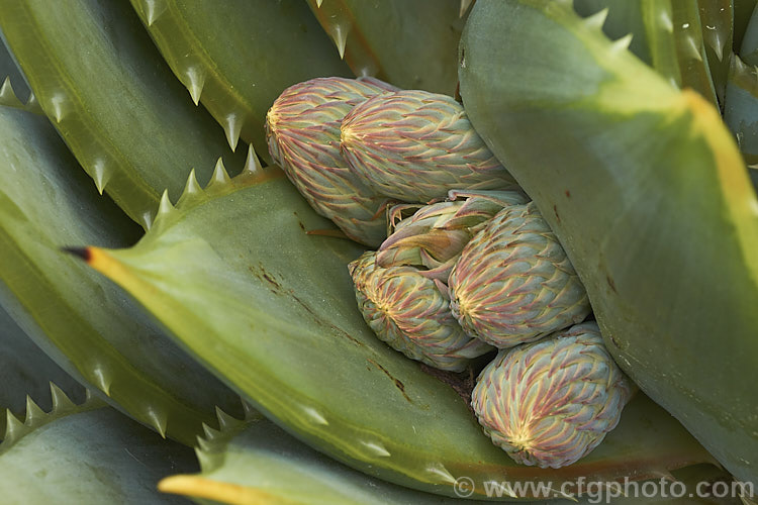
Q1. Guess how far the thick fleshy leaf near (330, 347) is from the lens. Measure in mm.
A1. About 474 millimeters.

Q2. How far back from the lens is pixel (740, 96)? Measure in mm.
A2. About 488 millimeters.

Q3. Estimate depth: pixel (177, 121). Measure in mm.
A3. About 560 millimeters.

Q4. Depth reading at pixel (199, 342)? Measure in mm.
A4. About 418 millimeters.

Q5. How far from the camera would you say pixel (293, 11) is? Measure in mm.
A5. About 563 millimeters.

